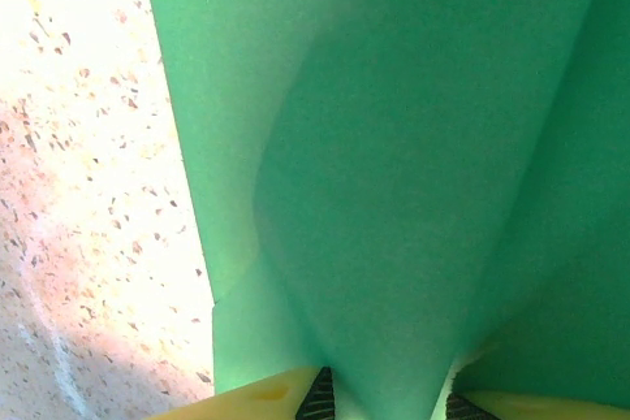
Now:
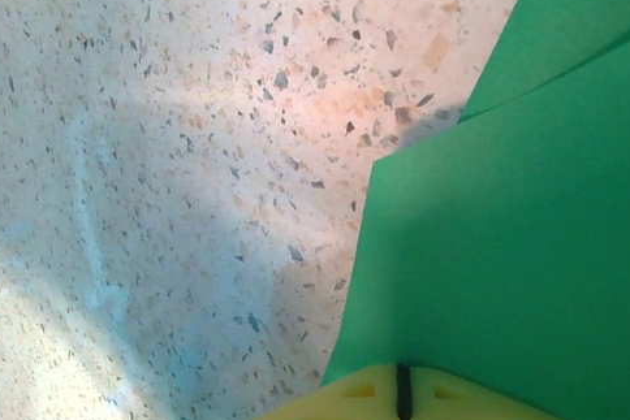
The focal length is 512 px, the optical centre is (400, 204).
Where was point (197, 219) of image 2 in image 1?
[121, 369]
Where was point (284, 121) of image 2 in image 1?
[152, 278]
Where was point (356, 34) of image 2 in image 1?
[173, 203]
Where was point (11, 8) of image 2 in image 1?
out of view
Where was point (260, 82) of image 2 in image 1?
[123, 252]
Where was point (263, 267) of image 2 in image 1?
[186, 393]
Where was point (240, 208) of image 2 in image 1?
[150, 352]
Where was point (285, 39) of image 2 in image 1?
[126, 216]
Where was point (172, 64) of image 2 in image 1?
[51, 252]
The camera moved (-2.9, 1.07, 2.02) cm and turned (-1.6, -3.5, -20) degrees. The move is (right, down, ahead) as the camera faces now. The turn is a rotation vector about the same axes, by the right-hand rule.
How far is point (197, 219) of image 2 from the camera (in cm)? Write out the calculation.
Same point in image 1: (121, 369)
Lens distortion: small
With the camera's turn undone = (121, 369) rotated by (1.6, 3.5, 20) degrees = (126, 253)
Disparity in x = 126 - 197 = -71 px
Pixels from centre = 126 - 400 = -274 px
Depth = (focal length · move right - pixels from centre · move ahead) / disparity = (512 · (-2.9) - (-274) · 2.02) / (-71) = (-1484.8 - (-553.48)) / (-71) = -931.32 / (-71) = 13.1 cm
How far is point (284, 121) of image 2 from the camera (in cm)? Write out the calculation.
Same point in image 1: (152, 278)
Lens distortion: small
With the camera's turn undone = (152, 278) rotated by (1.6, 3.5, 20) degrees = (182, 181)
Disparity in x = 182 - 284 = -102 px
Pixels from centre = 182 - 400 = -218 px
Depth = (focal length · move right - pixels from centre · move ahead) / disparity = (512 · (-2.9) - (-218) · 2.02) / (-102) = (-1484.8 - (-440.36)) / (-102) = -1044.44 / (-102) = 10.2 cm
